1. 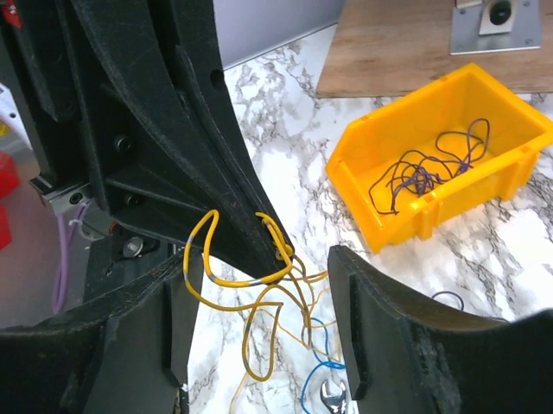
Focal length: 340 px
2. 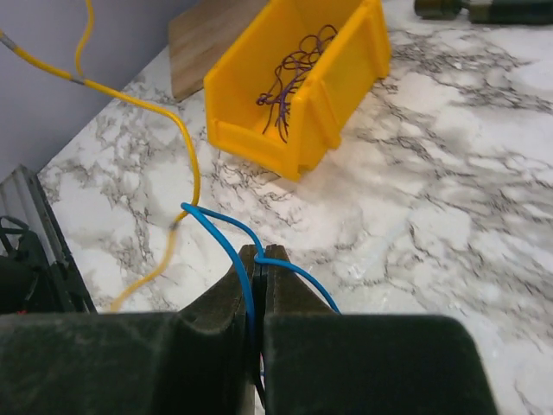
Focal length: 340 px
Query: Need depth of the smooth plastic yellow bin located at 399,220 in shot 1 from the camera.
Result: 29.1 centimeters
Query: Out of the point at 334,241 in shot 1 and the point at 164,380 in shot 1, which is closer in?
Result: the point at 164,380 in shot 1
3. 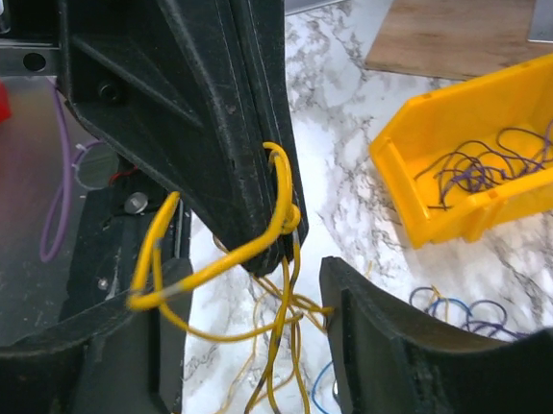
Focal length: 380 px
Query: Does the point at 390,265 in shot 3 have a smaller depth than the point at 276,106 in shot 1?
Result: yes
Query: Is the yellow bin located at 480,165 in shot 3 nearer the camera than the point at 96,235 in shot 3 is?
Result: yes
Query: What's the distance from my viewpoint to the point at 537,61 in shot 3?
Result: 33.5 centimeters
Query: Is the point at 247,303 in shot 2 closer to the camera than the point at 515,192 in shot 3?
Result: yes
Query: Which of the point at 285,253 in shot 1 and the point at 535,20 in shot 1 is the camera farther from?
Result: the point at 535,20 in shot 1
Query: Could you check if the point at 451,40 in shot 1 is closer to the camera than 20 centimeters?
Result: no
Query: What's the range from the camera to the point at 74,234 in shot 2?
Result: 41.9 centimeters
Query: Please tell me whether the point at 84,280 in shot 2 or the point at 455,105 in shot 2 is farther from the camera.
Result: the point at 84,280 in shot 2
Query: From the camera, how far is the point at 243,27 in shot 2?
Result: 46.8 centimeters
